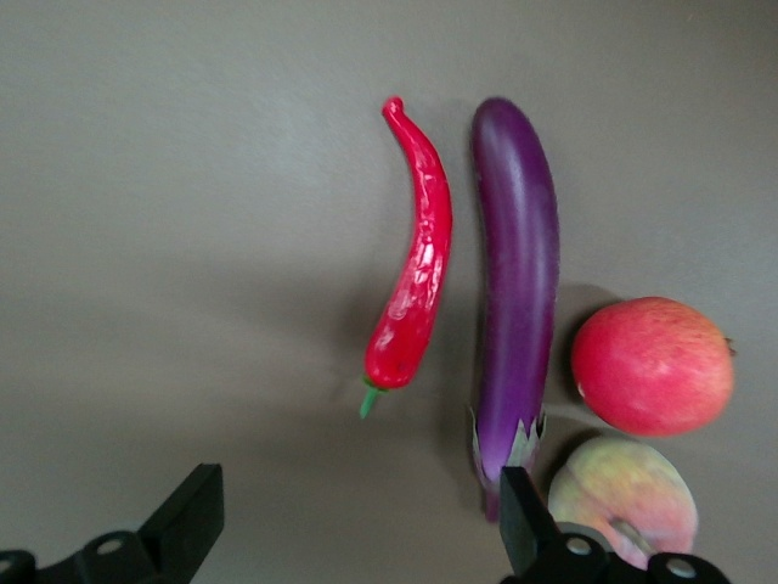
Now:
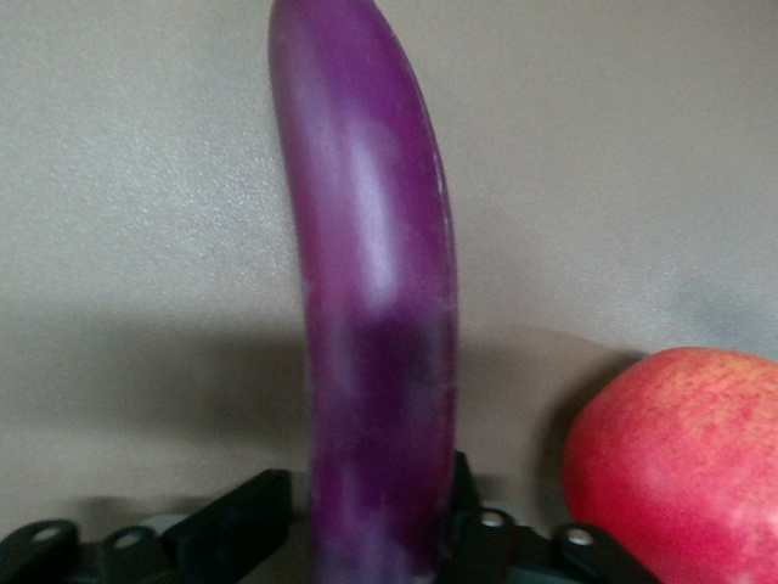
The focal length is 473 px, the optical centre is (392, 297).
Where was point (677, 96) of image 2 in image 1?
[679, 144]
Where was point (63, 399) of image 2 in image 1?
[341, 296]
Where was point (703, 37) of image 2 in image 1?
[702, 105]
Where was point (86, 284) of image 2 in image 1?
[353, 244]
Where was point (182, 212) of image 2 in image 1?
[396, 211]
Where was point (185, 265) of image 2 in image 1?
[395, 237]
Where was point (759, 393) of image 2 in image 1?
[673, 318]
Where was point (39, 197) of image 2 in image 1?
[335, 204]
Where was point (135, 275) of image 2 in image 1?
[373, 241]
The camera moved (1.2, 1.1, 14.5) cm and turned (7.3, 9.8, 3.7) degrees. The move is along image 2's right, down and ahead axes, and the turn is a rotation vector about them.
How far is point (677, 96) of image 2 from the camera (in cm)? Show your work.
Same point in image 1: (679, 144)
Lens distortion: small
With the camera's turn undone = (679, 144) rotated by (-7.3, -9.8, -3.7) degrees = (564, 204)
Disparity in x = 564 − 677 = -113 px
Pixels from centre = 564 − 392 = 172 px
Depth = (focal length × move right − pixels from centre × move ahead) ÷ disparity = (473 × 1.2 − 172 × 14.5) ÷ (-113) = (567.6 − 2494) ÷ (-113) = -1926.4 ÷ (-113) = 17.0 cm
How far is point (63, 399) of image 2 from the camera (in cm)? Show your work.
Same point in image 1: (341, 296)
Lens distortion: small
With the camera's turn undone = (341, 296) rotated by (-7.3, -9.8, -3.7) degrees = (258, 364)
Disparity in x = 258 − 63 = 195 px
Pixels from centre = 258 − 392 = -134 px
Depth = (focal length × move right − pixels from centre × move ahead) ÷ disparity = (473 × 1.2 − (-134) × 14.5) ÷ 195 = (567.6 − (-1943)) ÷ 195 = 2510.6 ÷ 195 = 12.9 cm
